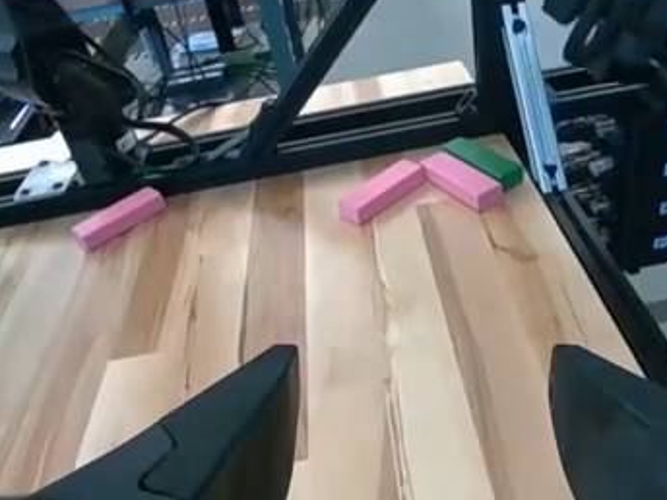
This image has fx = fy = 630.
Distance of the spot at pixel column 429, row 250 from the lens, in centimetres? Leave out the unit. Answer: 44.1
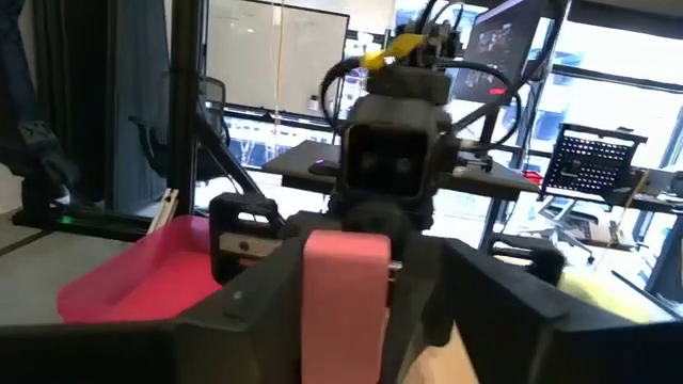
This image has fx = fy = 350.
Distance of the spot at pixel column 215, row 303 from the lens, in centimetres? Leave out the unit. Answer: 6.5
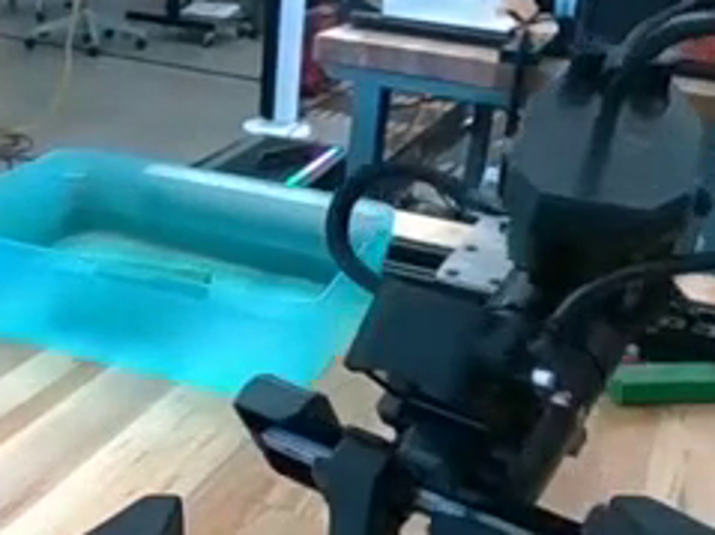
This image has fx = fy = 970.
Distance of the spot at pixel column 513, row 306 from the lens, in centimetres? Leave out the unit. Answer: 33.0
